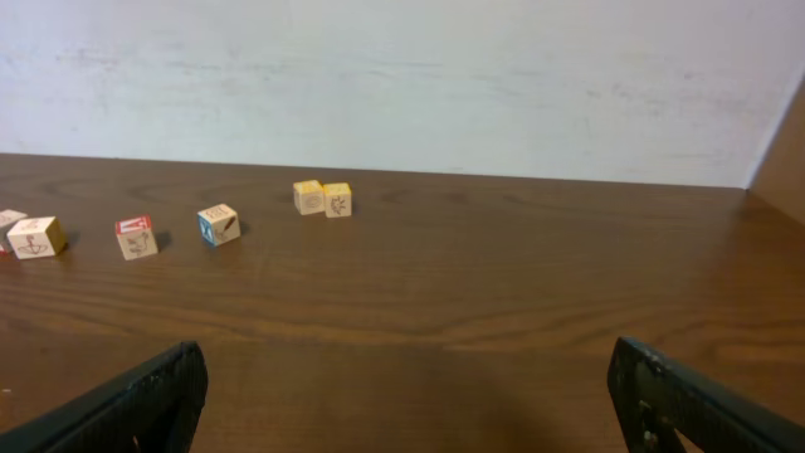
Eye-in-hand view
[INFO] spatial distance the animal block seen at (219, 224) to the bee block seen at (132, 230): 3.0 in.
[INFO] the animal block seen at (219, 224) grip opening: 1.4 in.
